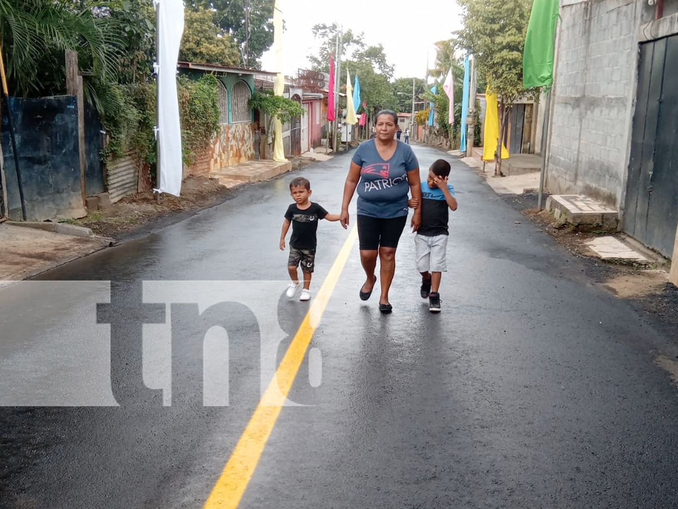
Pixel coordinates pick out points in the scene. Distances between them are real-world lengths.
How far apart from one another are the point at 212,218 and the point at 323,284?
550cm

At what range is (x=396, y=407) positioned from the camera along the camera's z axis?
4.45m

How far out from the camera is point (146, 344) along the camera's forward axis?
552 cm

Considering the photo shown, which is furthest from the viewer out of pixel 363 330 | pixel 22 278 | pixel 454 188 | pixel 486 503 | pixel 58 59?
pixel 454 188

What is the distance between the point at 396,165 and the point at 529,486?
3.37m

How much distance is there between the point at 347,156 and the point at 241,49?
1827 centimetres

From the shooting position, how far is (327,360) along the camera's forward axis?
17.4ft

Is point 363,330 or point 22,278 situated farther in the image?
point 22,278

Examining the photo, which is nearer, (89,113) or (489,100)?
(89,113)

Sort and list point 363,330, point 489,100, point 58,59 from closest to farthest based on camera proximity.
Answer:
point 363,330 → point 58,59 → point 489,100

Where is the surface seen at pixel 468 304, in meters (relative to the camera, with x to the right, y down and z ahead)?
(1.25, 0.48, 6.98)

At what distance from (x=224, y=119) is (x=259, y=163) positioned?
91.3 inches

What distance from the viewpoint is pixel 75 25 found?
448 inches

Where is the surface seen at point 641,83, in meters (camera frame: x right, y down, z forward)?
(4.41, -2.50, 10.62)

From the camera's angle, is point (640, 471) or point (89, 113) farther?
point (89, 113)

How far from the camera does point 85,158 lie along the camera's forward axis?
11.8 metres

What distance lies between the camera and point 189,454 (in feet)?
12.4

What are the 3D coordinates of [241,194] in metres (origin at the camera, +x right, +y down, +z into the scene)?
(-2.28, -1.40, 16.88)

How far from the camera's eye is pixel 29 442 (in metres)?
3.91

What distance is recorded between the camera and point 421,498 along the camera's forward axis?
339 centimetres

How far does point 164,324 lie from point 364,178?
7.00 feet

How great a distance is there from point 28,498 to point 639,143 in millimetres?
9598

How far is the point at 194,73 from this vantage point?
2076 cm
